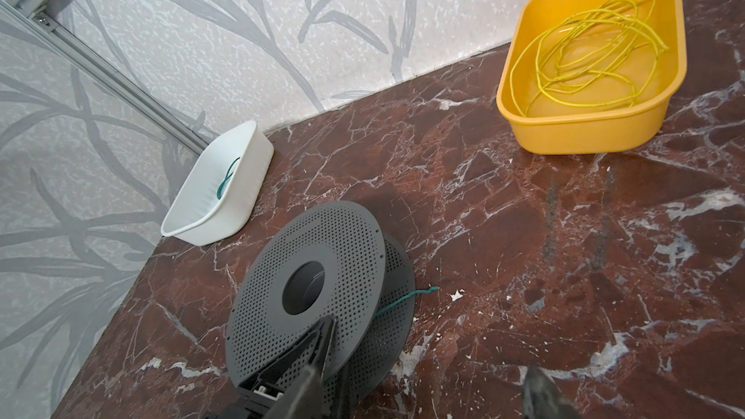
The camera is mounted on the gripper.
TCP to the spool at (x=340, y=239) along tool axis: 22.4 cm.
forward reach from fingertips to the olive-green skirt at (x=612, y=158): Not in view.
